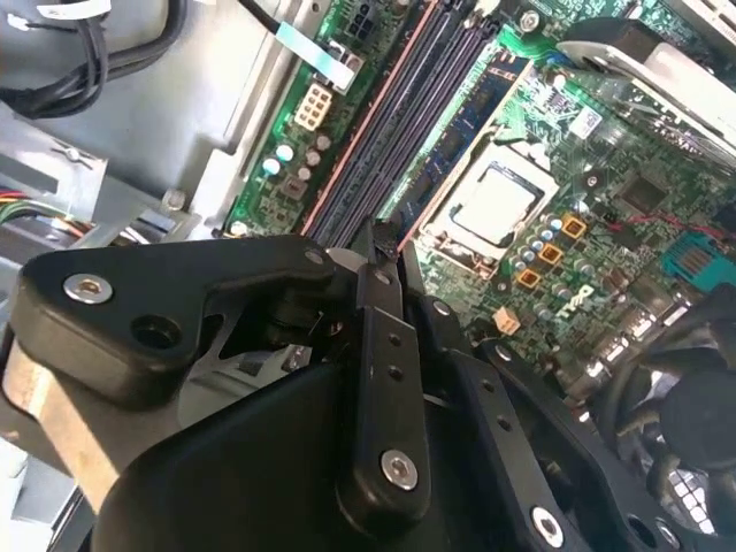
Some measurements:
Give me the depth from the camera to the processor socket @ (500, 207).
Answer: I'd estimate 23.9 cm.
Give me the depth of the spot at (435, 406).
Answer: I'd estimate 9.1 cm.
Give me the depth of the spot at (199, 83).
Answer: I'd estimate 22.8 cm.
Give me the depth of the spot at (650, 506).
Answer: I'd estimate 8.2 cm.
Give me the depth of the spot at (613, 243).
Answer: I'd estimate 25.6 cm.
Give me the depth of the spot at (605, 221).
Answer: I'd estimate 24.4 cm.
